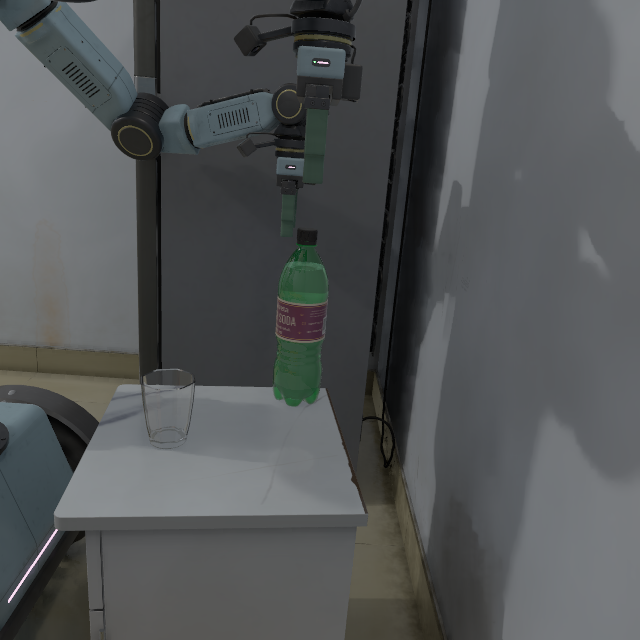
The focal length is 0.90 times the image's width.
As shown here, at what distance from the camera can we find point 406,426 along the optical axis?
1.416m

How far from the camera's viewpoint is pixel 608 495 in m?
0.488

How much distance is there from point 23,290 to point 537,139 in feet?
5.830

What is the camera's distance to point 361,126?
3.799 ft

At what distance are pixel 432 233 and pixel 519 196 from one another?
52.5cm

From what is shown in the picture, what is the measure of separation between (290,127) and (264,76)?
21.3cm

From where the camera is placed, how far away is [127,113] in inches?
40.40

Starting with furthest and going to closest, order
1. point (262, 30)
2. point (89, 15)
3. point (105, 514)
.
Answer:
1. point (89, 15)
2. point (262, 30)
3. point (105, 514)

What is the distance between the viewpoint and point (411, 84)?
172.8 centimetres

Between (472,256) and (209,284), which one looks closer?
(472,256)

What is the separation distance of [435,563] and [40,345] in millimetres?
1561

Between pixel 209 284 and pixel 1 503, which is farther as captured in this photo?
pixel 209 284

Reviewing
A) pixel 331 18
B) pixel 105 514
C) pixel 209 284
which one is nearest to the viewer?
pixel 331 18

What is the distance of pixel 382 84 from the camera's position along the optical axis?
1.135m

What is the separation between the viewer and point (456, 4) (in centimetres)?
119.9

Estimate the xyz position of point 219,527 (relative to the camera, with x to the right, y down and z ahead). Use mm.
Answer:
(-113, 234, 652)

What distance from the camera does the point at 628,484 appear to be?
46.0cm

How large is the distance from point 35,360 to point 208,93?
1303 mm

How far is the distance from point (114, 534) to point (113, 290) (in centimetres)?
141.5

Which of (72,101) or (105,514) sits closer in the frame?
(105,514)

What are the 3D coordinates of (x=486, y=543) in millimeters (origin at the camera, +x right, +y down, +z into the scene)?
(225, 302, 781)

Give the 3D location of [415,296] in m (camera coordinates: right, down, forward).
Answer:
(0.235, -0.058, 1.421)

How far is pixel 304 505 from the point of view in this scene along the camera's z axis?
678 millimetres
